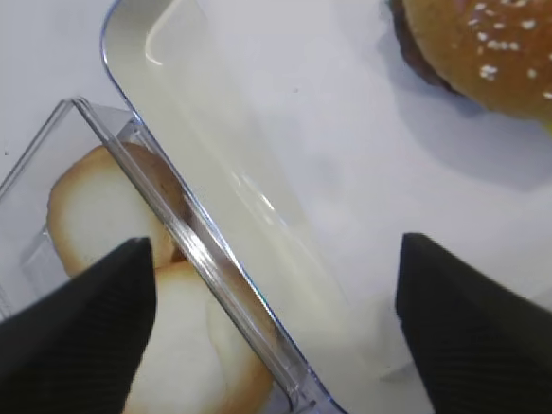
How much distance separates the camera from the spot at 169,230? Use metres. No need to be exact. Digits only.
0.23
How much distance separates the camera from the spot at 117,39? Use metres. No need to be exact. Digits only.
0.26
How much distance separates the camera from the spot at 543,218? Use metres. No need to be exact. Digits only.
0.20
